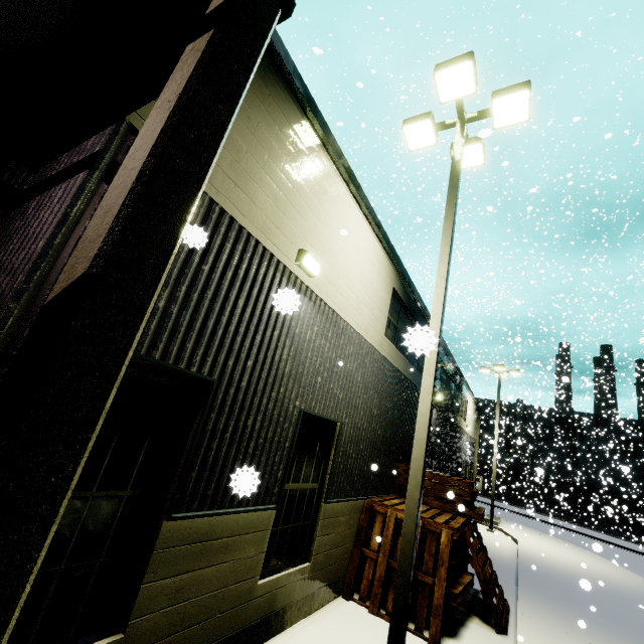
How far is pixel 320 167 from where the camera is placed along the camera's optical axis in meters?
5.76

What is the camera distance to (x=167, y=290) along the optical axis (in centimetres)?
338

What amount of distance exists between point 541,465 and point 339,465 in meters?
61.4

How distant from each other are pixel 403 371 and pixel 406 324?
1.60 metres

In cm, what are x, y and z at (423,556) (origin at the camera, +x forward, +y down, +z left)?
(685, 500, -215)

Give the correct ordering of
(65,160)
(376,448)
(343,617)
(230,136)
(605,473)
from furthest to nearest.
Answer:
1. (605,473)
2. (376,448)
3. (343,617)
4. (230,136)
5. (65,160)

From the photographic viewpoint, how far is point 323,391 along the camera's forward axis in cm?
605

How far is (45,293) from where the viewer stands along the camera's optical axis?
252cm

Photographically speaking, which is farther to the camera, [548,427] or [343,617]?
[548,427]

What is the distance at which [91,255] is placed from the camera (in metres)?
1.10

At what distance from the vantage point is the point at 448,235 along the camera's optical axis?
5.82 m

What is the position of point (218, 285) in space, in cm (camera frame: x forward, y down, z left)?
(394, -45, 126)

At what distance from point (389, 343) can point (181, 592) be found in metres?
6.80

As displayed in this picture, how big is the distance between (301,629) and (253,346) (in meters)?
4.92

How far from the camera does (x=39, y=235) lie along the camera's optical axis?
8.72ft

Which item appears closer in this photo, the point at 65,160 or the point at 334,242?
the point at 65,160

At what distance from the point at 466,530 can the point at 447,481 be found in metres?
1.92

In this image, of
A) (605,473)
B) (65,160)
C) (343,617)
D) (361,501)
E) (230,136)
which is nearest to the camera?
(65,160)

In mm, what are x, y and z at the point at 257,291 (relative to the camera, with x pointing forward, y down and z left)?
(4492, -428, 905)

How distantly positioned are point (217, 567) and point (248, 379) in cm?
233

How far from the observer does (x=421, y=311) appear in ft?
37.6

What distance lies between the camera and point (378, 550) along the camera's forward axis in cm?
731

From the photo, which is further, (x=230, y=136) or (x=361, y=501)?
(x=361, y=501)
